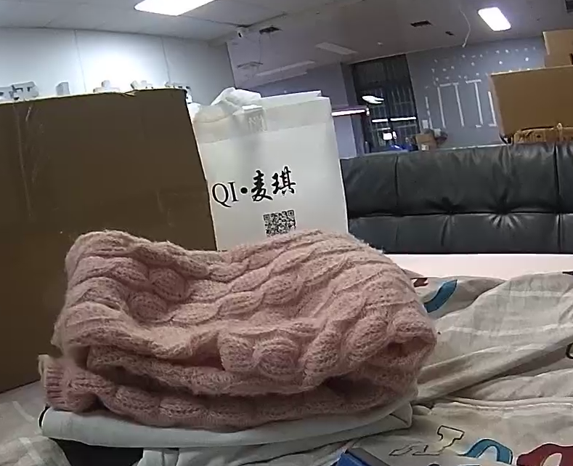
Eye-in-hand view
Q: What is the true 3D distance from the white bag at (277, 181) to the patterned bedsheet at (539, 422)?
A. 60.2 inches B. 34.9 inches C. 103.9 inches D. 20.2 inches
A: D
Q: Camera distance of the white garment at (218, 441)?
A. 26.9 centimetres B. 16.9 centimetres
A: A
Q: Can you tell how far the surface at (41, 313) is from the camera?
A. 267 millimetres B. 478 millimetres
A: B
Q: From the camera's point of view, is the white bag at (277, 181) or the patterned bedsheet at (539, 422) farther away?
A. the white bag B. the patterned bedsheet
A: A
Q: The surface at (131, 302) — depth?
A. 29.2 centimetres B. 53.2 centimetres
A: A
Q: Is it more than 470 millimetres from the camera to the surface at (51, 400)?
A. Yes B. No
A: B
